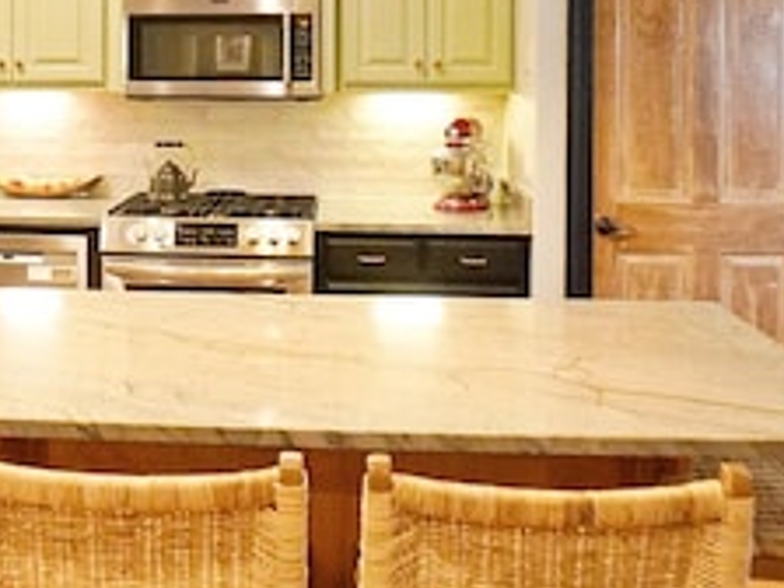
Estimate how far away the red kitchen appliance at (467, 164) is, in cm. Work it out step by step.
Endpoints: (459, 115), (465, 213)
Actual size ≈ 38.7 cm
Size in pixels = sqrt((465 - 459)^2 + (213 - 115)^2) = 98 px
Focal length ≈ 1170 px
Depth = focal length * actual size / size in pixels = 1170 * 38.7 / 98 = 462.0 cm
